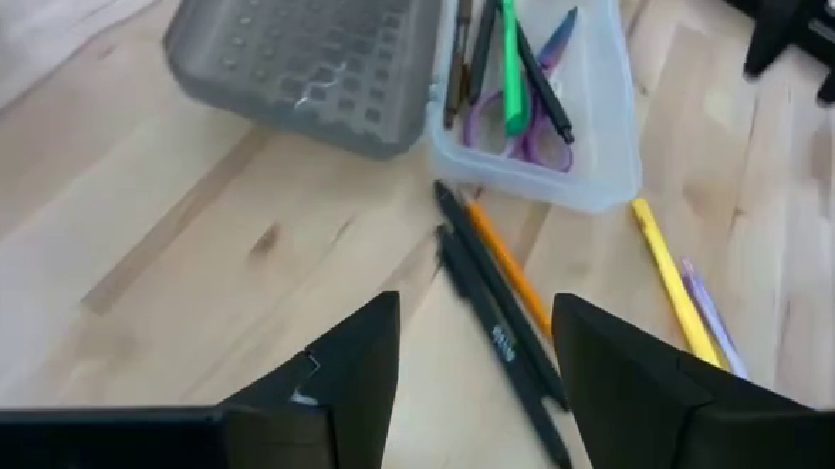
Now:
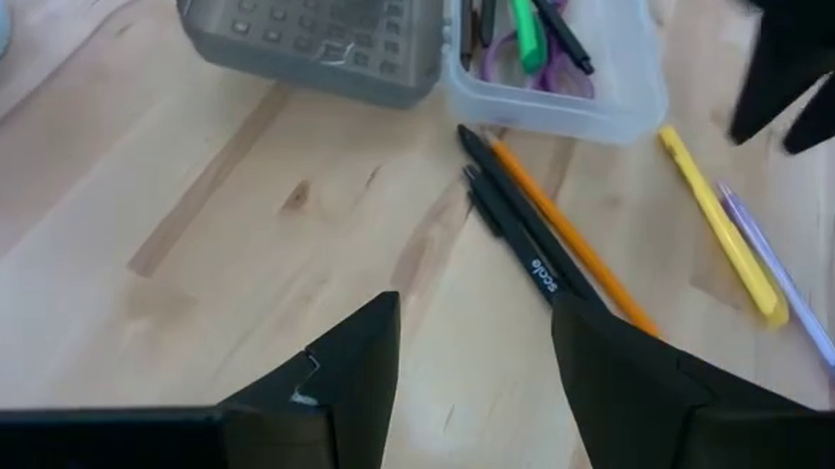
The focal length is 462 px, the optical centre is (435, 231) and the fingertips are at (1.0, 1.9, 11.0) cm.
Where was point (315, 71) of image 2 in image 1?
[299, 117]
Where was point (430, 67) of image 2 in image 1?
[414, 122]
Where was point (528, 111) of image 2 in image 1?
[505, 177]
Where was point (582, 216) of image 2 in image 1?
[548, 282]
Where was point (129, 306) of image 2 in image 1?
[78, 345]
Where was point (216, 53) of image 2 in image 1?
[200, 89]
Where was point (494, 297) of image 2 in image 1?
[453, 361]
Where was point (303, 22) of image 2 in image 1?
[292, 62]
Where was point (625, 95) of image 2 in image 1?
[601, 168]
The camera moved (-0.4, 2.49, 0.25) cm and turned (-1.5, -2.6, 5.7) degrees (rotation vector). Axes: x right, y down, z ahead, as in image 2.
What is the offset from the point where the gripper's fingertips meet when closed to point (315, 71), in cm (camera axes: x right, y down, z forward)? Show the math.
Same point in image 1: (299, 117)
Lens distortion: small
Corrected for the turn = (299, 117) rotated by (1.5, 2.6, -5.7) degrees = (310, 119)
Disparity in y = 119 - 71 = 48 px
Pixels from centre = 119 - 231 = -112 px
Depth = (focal length * move down - pixels from centre * move ahead) / disparity = (462 * 2.49 - (-112) * 0.25) / 48 = (1150.38 - (-28)) / 48 = 1178.38 / 48 = 24.5 cm
Right of the camera = (x - centre x) * depth / focal length = (315 - 435) * 24.5 / 462 = -6.4 cm
Down from the camera = (y - centre y) * depth / focal length = (71 - 231) * 24.5 / 462 = -8.5 cm
Offset = (right, down, depth) - fingertips = (-6.4, -8.5, 24.5) - (1.0, 1.9, 11.0) = (-7.4, -10.4, 13.5) cm
If I closed now, would that point be between the fingertips? no
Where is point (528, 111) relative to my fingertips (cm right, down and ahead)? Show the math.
Same point in image 1: (505, 177)
Lens distortion: small
Corrected for the turn = (505, 177) rotated by (1.5, 2.6, -5.7) degrees = (520, 156)
Disparity in y = 156 - 111 = 45 px
Pixels from centre = 156 - 231 = -75 px
Depth = (focal length * move down - pixels from centre * move ahead) / disparity = (462 * 2.49 - (-75) * 0.25) / 45 = (1150.38 - (-18.75)) / 45 = 1169.13 / 45 = 26.0 cm
Right of the camera = (x - centre x) * depth / focal length = (528 - 435) * 26.0 / 462 = 5.2 cm
Down from the camera = (y - centre y) * depth / focal length = (111 - 231) * 26.0 / 462 = -6.8 cm
Offset = (right, down, depth) - fingertips = (5.2, -6.8, 26.0) - (1.0, 1.9, 11.0) = (4.2, -8.7, 15.0) cm
If I closed now, would that point be between the fingertips? no
